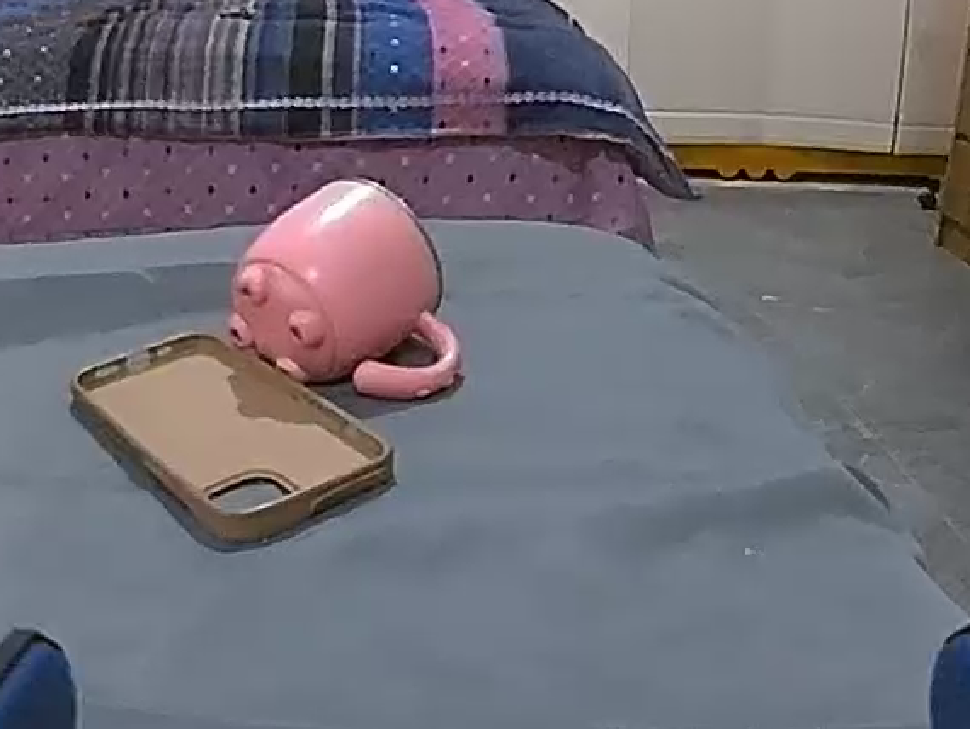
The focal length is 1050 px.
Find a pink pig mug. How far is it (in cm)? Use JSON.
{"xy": [337, 278], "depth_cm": 42.4}
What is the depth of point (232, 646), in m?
0.287
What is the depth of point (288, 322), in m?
0.420
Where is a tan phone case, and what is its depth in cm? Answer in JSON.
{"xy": [205, 416], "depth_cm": 40.8}
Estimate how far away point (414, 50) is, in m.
1.209
